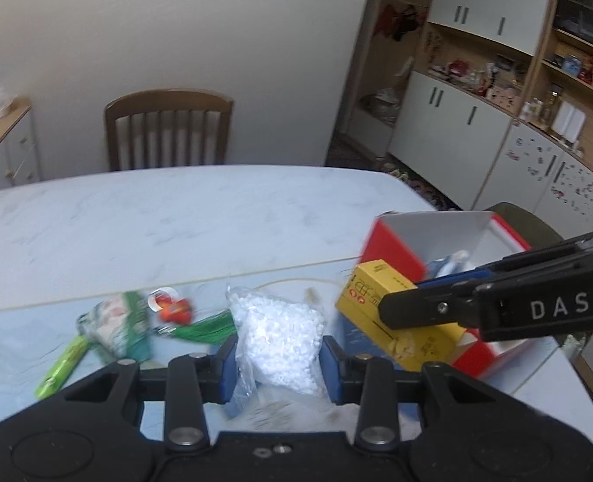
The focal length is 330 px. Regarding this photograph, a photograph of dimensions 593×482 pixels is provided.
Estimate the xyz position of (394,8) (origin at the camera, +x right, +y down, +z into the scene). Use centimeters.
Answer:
(95.4, -225.2, 245.7)

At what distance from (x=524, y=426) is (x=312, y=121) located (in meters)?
1.485

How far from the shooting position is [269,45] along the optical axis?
1.108m

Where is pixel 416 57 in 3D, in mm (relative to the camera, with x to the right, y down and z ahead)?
(1006, -1547, 2286)

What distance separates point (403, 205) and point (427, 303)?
22.10 inches

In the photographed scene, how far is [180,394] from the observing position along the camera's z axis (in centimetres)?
7.5

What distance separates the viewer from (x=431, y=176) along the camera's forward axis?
2.399 metres

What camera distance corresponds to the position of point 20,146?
0.730 metres

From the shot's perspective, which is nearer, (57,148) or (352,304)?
(352,304)

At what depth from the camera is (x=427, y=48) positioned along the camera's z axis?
7.356ft

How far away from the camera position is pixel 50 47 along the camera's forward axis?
0.717 meters

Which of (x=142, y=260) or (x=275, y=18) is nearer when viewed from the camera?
(x=142, y=260)

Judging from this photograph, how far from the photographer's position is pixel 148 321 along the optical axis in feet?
1.039

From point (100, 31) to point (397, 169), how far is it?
7.855 feet

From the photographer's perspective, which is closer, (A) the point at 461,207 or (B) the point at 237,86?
(B) the point at 237,86

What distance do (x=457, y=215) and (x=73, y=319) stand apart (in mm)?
526

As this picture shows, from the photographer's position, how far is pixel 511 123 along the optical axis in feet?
5.549

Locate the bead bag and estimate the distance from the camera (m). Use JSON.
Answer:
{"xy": [279, 344], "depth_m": 0.147}
